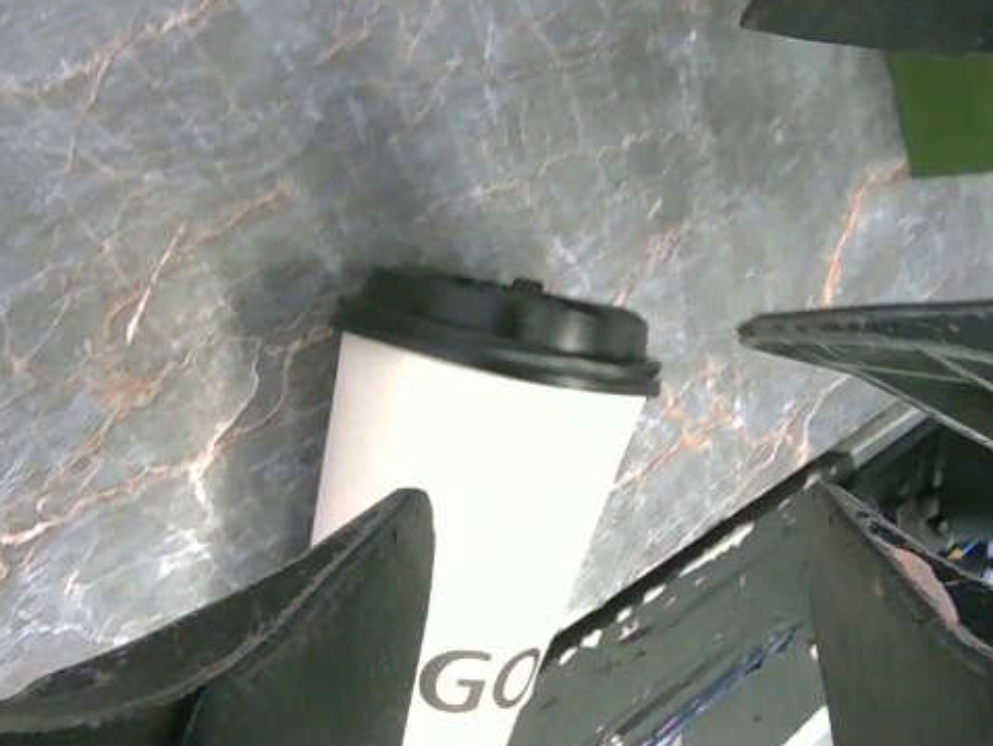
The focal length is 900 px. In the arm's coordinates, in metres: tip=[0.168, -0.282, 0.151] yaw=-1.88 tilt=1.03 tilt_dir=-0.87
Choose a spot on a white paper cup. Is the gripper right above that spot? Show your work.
White paper cup: at (493, 373)
Spot straight below the gripper: (363, 455)
Offset right in the image ≈ 0.018 m
Offset up in the image ≈ 0.020 m
Image right, in the arm's axes = (cos(yaw), sin(yaw)) = (cos(-1.88), sin(-1.88)) = (-0.304, -0.953)
Image up, in the arm's axes = (-sin(yaw), cos(yaw)) = (0.953, -0.304)
Move = offset right × image right + offset up × image up = 0.018 × (-0.304, -0.953) + 0.020 × (0.953, -0.304) = (0.014, -0.023) m
Target = tip + move = (0.168, -0.282) + (0.014, -0.023) = (0.182, -0.305) m
Length of the move = √(0.014² + (-0.023)²) = 0.027 m
Lined up (within 0.02 m)? 0.027 ≥ 0.02, so no
